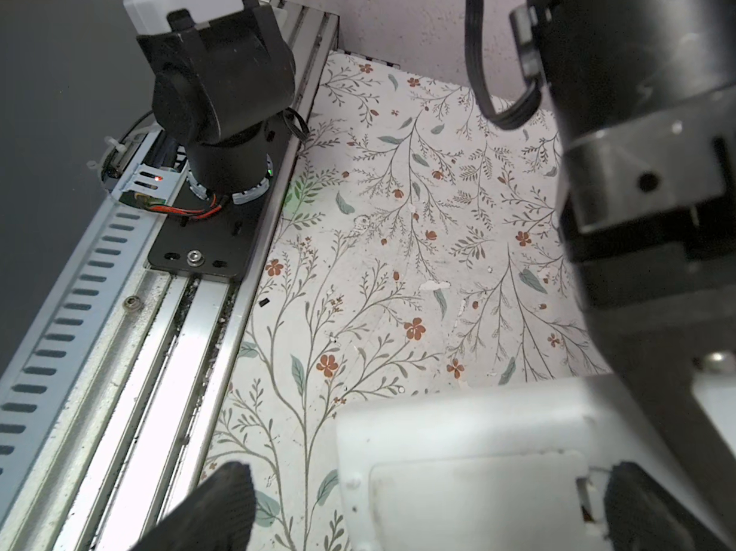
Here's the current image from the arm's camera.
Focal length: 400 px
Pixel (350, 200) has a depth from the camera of 40.4 centimeters.
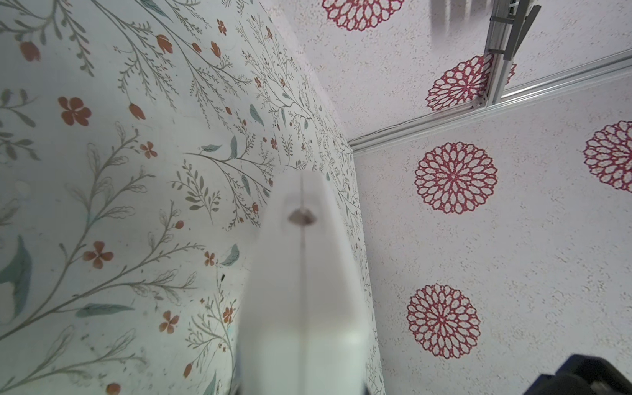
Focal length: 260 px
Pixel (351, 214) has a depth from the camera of 67.7 centimeters.
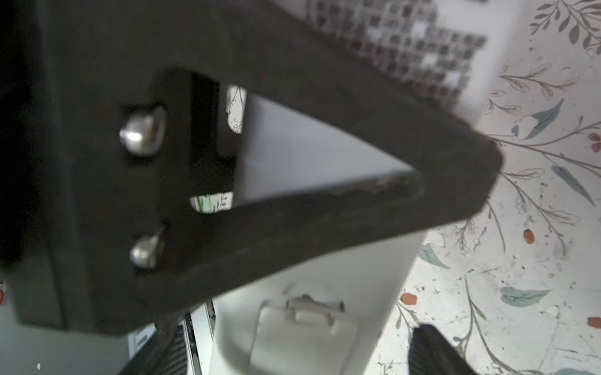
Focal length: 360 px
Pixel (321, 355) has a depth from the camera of 10.1 centimeters.
